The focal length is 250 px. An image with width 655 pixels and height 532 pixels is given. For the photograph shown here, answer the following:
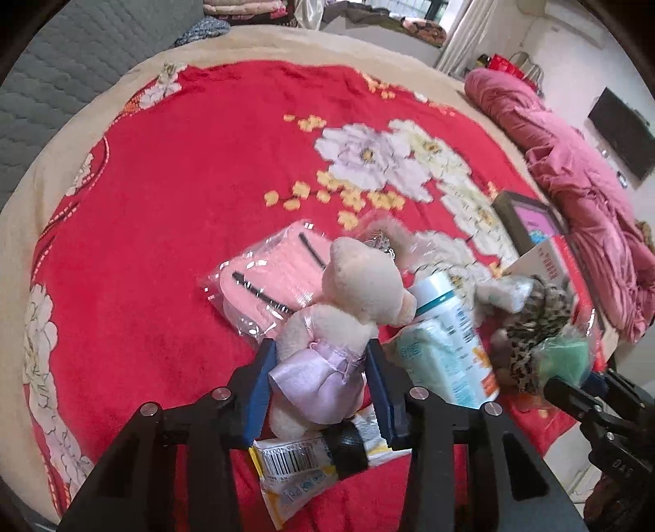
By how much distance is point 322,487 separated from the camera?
0.11 m

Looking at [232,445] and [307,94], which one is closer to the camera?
[232,445]

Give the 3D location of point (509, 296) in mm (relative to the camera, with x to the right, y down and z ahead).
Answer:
(162, 14, 176)

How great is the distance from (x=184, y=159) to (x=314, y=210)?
0.527 ft

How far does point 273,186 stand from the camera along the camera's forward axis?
23.1cm

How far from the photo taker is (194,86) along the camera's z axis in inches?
12.21

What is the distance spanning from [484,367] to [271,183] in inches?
9.71

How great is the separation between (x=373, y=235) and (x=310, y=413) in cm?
12.2

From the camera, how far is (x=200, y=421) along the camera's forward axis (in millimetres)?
61

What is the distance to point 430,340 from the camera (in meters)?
0.14

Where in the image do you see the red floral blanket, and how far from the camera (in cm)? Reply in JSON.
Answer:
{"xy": [184, 172], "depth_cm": 21.7}

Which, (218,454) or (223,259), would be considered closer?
(218,454)

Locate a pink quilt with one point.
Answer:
(572, 172)

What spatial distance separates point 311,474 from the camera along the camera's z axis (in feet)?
0.35

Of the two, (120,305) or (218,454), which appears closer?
(218,454)

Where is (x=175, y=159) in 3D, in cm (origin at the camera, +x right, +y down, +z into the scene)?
(-16.5, -13.5, 22.4)

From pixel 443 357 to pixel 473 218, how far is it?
0.809 ft

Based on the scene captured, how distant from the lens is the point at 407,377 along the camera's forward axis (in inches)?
3.49

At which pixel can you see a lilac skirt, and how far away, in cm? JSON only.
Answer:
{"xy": [328, 351], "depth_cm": 10.8}

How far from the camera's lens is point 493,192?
0.37m
